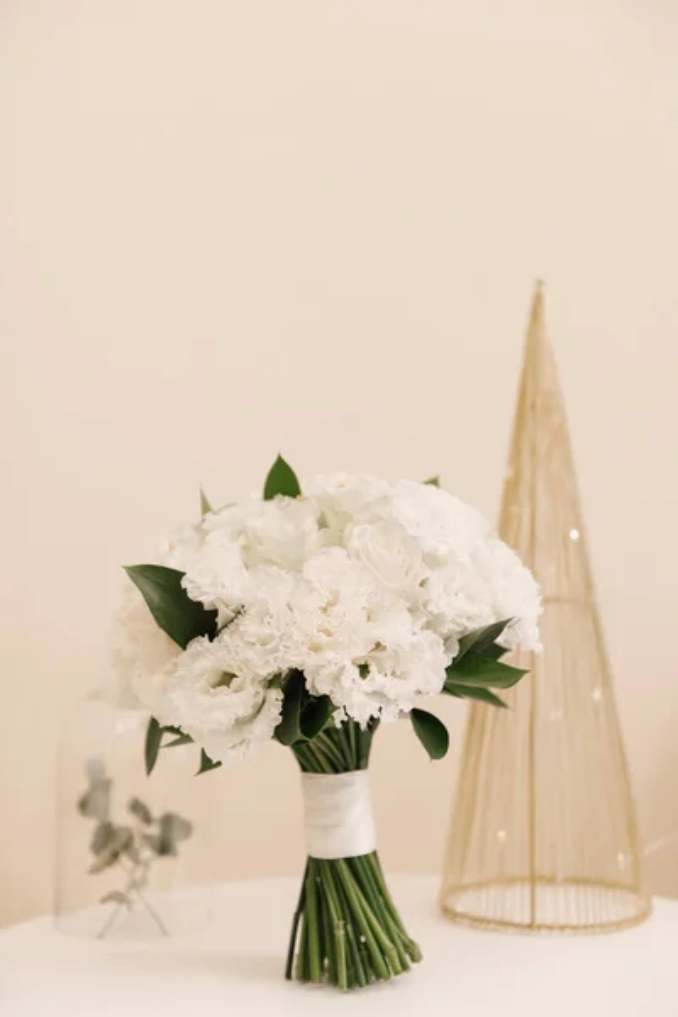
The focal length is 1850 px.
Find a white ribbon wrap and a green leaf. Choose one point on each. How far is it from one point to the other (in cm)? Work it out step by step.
White ribbon wrap: at (338, 814), depth ≈ 104.3 cm
Green leaf: at (172, 604), depth ≈ 99.2 cm
Difference across the image ≈ 15.1 cm
Depth difference = 104.3 − 99.2 = 5.1 cm
Distance = √(difference across the image² + depth difference²) = √(15.1² + 5.1²) = 15.9 cm
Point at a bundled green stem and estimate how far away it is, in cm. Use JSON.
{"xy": [346, 890], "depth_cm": 103.4}
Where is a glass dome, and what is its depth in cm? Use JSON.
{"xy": [124, 831], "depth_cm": 122.9}
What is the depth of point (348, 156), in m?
1.47
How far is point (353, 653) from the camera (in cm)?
95.7
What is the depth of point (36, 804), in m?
1.36
